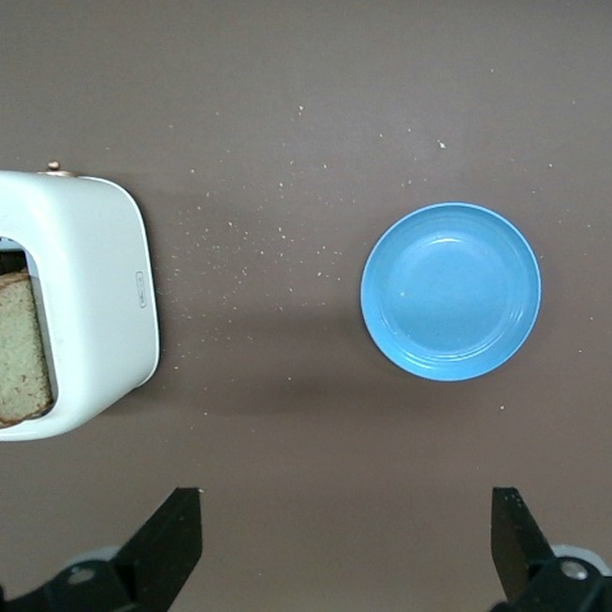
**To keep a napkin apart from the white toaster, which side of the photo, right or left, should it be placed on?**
right

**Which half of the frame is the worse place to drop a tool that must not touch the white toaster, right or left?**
left

